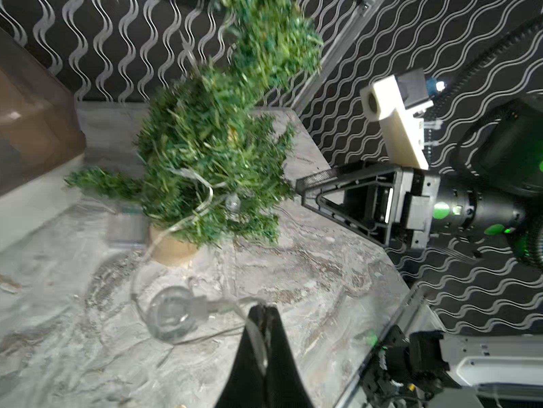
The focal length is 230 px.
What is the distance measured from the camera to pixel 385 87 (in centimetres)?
19.0

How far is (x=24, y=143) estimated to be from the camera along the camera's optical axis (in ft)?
0.723

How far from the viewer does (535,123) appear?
0.188m

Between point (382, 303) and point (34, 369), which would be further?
point (382, 303)

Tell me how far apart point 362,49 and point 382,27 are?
0.074 metres

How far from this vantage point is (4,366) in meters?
0.269

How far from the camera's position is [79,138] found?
10.80 inches

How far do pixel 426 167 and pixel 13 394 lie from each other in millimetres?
495

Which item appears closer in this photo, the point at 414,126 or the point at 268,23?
the point at 268,23

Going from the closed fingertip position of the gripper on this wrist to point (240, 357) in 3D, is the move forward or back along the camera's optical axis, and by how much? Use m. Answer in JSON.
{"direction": "back", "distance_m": 0.028}

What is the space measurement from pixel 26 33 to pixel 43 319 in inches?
16.54

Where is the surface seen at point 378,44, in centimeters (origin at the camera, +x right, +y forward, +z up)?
(33.0, 69.0, 46.2)

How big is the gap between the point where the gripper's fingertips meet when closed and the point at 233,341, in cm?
36.5

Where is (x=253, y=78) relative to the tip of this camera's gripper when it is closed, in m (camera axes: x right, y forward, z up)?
(-0.012, 0.065, 0.132)

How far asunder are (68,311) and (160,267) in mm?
126

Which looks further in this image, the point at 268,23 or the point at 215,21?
the point at 215,21

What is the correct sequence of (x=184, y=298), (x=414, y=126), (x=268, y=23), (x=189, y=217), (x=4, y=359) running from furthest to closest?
(x=184, y=298) > (x=4, y=359) > (x=189, y=217) > (x=414, y=126) > (x=268, y=23)

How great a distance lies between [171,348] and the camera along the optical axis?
0.358m

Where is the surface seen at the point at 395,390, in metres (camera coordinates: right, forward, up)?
(0.261, 0.505, -0.368)

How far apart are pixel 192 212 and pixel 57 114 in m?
0.172

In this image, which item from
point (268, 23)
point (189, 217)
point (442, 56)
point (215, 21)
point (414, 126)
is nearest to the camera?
point (268, 23)

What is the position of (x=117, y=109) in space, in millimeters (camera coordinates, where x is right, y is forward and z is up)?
(-346, 494, 198)

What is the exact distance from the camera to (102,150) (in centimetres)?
43.6

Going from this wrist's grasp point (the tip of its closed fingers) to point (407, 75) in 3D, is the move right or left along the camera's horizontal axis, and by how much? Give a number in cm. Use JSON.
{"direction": "right", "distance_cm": 11.8}

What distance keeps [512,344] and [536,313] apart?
296 mm

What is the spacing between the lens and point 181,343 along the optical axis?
368 millimetres

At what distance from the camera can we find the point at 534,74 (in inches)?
18.87
